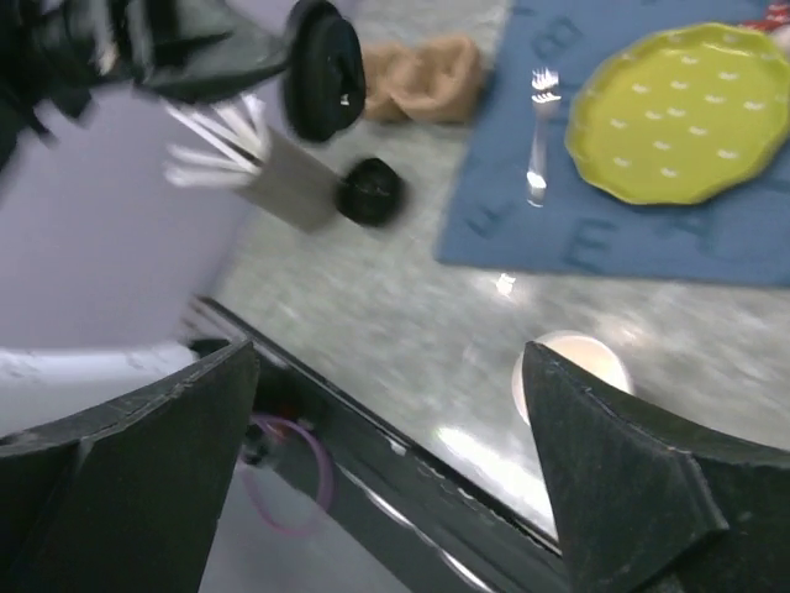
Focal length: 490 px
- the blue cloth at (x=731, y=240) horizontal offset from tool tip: Right: 289 millimetres.
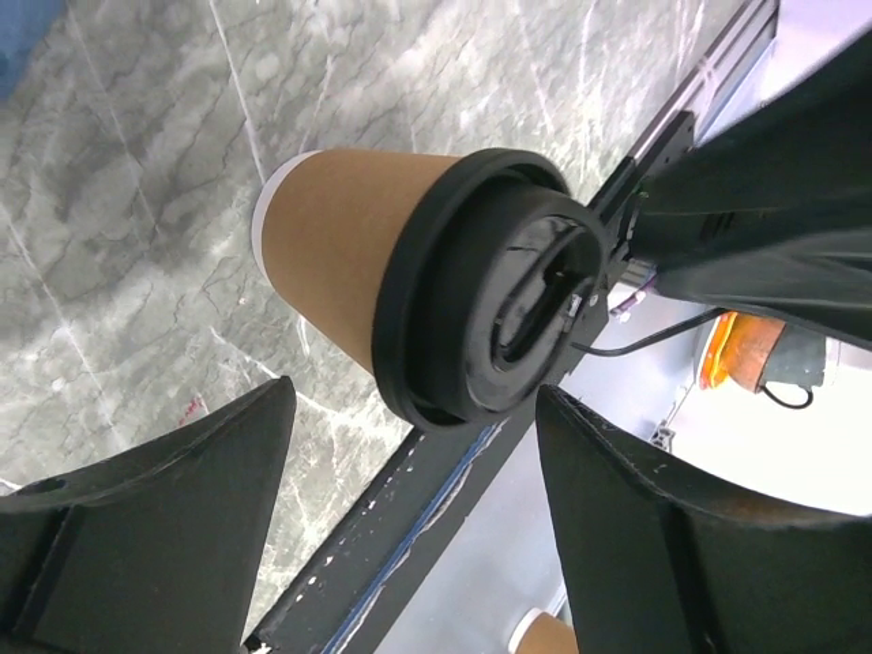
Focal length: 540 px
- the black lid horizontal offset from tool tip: Right: 21 millimetres.
